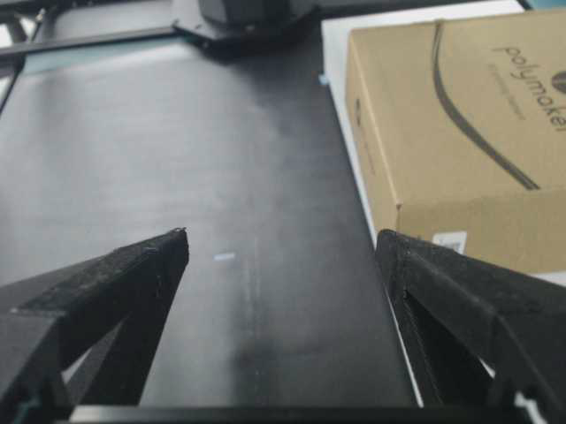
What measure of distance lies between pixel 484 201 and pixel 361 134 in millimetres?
175

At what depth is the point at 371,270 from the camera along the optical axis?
480 mm

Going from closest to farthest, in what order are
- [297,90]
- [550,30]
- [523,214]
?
1. [523,214]
2. [550,30]
3. [297,90]

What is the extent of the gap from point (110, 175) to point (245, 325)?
0.837 ft

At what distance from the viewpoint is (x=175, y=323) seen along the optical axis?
46.5 centimetres

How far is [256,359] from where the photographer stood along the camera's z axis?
17.01 inches

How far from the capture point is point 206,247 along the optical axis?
0.52m

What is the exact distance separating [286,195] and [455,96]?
200 mm

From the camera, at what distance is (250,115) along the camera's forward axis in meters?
0.66

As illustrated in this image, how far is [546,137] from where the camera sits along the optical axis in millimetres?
372

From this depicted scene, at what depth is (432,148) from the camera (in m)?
0.38

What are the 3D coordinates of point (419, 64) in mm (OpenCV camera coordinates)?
(110, -122, 450)

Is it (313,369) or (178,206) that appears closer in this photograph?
(313,369)

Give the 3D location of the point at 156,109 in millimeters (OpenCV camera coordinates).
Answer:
(-148, -134, 694)

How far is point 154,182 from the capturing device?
597 millimetres

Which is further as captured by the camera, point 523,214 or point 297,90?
point 297,90

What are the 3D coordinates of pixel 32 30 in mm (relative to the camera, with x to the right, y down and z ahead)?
(-388, -298, 900)

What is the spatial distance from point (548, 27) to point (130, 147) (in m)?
0.43

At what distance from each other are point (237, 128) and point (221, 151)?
0.04 m

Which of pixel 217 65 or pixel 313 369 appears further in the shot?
pixel 217 65

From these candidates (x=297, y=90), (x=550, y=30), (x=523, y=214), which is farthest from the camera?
(x=297, y=90)

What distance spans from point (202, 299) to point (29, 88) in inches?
18.04

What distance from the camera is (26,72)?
79.6cm
